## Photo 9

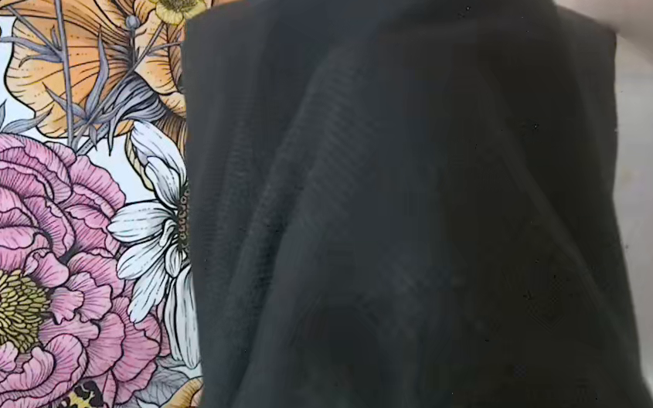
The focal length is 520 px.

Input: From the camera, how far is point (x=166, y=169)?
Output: 657 millimeters
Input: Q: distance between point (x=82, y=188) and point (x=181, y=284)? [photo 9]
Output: 146 millimeters
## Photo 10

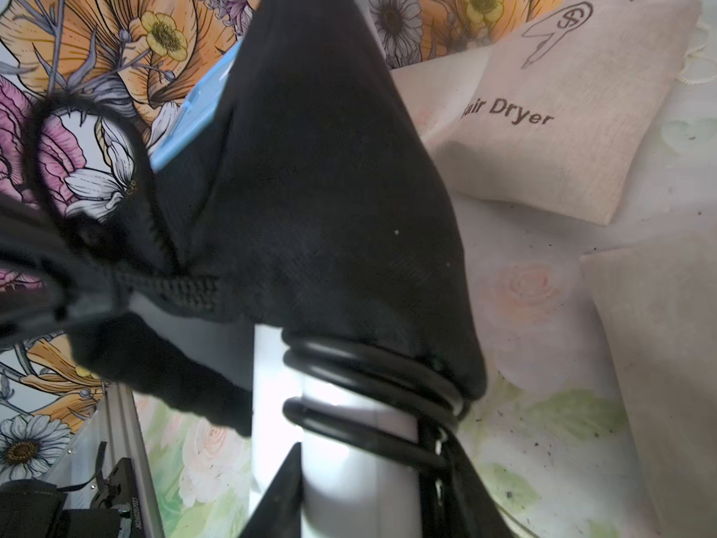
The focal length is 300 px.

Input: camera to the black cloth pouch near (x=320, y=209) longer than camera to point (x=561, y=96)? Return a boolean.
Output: false
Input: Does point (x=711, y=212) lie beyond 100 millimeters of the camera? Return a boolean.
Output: true
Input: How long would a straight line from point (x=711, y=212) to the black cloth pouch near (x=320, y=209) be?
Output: 263 millimeters
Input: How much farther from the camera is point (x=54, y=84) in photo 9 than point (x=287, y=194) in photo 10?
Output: 521 millimeters
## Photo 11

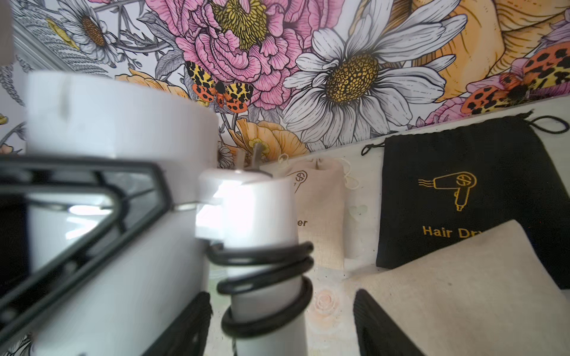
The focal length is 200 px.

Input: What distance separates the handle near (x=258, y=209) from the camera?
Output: 80 millimeters
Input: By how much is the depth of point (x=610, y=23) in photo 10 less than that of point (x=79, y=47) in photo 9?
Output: 387 millimeters
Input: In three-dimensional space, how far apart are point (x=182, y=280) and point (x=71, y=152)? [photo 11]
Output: 60 millimeters
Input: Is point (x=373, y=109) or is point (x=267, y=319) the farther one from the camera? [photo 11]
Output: point (x=373, y=109)
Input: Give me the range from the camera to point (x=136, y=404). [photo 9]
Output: 676 millimeters
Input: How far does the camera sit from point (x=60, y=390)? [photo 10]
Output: 524 millimeters
